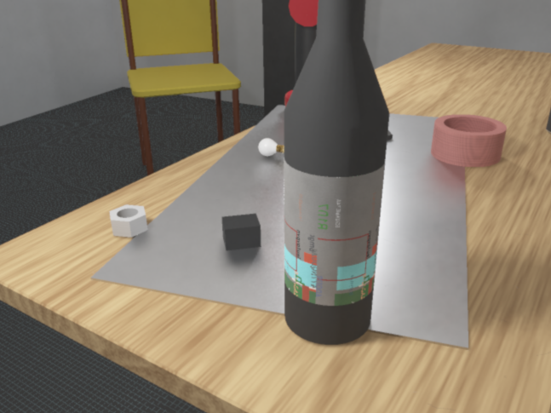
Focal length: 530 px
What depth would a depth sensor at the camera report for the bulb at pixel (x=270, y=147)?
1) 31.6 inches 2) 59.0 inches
1
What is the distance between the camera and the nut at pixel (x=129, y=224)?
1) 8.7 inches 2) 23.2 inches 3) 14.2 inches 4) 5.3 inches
2
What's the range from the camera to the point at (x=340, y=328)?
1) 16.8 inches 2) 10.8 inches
1
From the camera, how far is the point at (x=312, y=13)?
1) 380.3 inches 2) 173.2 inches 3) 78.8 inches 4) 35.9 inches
4
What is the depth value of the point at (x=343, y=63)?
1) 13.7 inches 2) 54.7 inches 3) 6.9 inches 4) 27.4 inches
1
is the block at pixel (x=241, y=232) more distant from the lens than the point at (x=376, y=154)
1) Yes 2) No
1
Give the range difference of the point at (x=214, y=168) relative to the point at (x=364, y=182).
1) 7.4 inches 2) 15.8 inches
2
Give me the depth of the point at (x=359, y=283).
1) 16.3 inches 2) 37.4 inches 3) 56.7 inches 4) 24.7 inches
1
